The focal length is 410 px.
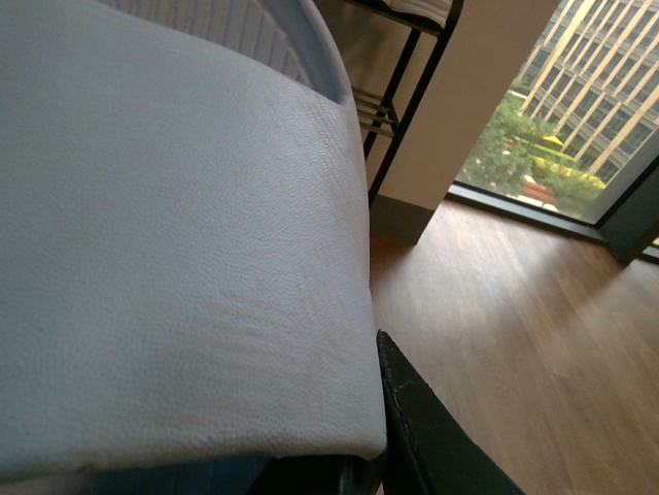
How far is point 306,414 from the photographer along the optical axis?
2.44 inches

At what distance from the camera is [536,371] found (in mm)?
865

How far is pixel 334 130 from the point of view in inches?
3.47

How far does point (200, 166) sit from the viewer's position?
2.57 inches

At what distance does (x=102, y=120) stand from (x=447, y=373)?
798mm

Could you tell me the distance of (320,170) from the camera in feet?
0.26

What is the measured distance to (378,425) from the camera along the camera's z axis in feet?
0.23

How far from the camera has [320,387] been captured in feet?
0.21

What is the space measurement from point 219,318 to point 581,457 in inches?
35.86

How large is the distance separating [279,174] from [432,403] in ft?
0.16

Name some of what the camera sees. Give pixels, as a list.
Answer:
- shoe rack (396, 114)

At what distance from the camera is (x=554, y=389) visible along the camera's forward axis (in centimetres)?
84.5

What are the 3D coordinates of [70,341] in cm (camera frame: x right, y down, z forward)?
(-3.9, 1.3, 6.1)

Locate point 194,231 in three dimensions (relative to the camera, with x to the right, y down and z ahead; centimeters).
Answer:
(-2.0, -0.3, 6.1)

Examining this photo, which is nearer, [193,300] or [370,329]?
[193,300]
